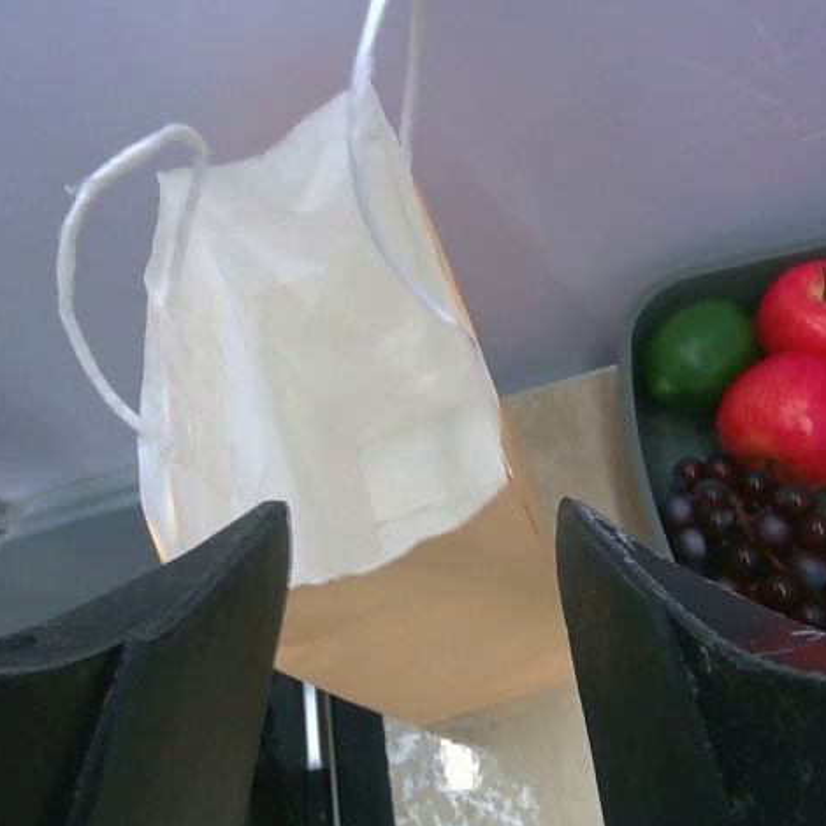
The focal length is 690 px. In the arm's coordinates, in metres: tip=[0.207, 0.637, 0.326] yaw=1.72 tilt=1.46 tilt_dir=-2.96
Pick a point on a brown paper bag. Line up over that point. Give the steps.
Brown paper bag: at (441, 543)
Going straight down, the gripper lands at: (568, 742)
Error right in the picture ≈ -0.009 m
Error up in the picture ≈ 0.016 m
Picture right, in the arm's axes = (cos(yaw), sin(yaw)) = (cos(1.72), sin(1.72)) = (-0.149, 0.989)
Picture up, in the arm's axes = (-sin(yaw), cos(yaw)) = (-0.989, -0.149)
Move = error right × picture right + error up × picture up = -0.009 × (-0.149, 0.989) + 0.016 × (-0.989, -0.149) = (-0.014, -0.011) m
New position = tip + move = (0.207, 0.637) + (-0.014, -0.011) = (0.193, 0.626) m
Length of the move = √((-0.014)² + (-0.011)²) = 0.018 m
Lined up already (within 0.02 m)? 0.018 < 0.02, so yes
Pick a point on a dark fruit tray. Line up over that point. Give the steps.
Dark fruit tray: at (661, 438)
Going straight down, the gripper lands at: (568, 742)
Error right in the picture ≈ 0.082 m
Error up in the picture ≈ 0.176 m
Picture right, in the arm's axes = (cos(yaw), sin(yaw)) = (cos(1.72), sin(1.72)) = (-0.149, 0.989)
Picture up, in the arm's axes = (-sin(yaw), cos(yaw)) = (-0.989, -0.149)
Move = error right × picture right + error up × picture up = 0.082 × (-0.149, 0.989) + 0.176 × (-0.989, -0.149) = (-0.186, 0.055) m
New position = tip + move = (0.207, 0.637) + (-0.186, 0.055) = (0.021, 0.692) m
Length of the move = √((-0.186)² + 0.055²) = 0.194 m
Lined up already (within 0.02 m)? 0.194 ≥ 0.02, so no
